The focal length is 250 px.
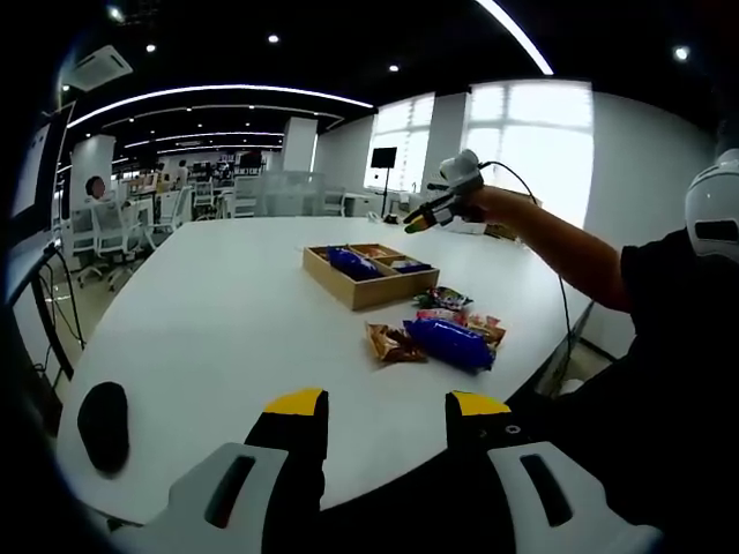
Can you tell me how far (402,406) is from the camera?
209mm

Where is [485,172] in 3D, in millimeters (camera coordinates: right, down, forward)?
(1235, -1302, 2540)

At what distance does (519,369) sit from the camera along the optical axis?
274mm

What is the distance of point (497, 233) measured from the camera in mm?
1754

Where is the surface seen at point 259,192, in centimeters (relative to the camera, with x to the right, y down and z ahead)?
(-76.8, -54.5, 128.8)

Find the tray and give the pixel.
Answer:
(370, 283)

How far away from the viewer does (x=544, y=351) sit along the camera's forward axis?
0.317 metres

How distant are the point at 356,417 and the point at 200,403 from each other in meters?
0.150

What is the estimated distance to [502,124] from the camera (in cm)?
218.6

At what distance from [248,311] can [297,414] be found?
0.288 m

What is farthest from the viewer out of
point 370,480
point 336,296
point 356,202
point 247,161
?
point 247,161

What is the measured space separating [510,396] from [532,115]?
116.17 inches

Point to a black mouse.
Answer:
(102,421)

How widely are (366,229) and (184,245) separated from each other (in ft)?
2.392

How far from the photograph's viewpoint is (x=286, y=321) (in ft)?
1.026

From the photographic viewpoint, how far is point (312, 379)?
22.5cm

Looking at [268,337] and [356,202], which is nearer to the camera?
[268,337]

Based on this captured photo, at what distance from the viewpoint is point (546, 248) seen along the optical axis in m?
0.353

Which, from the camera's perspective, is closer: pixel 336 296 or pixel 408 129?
pixel 336 296
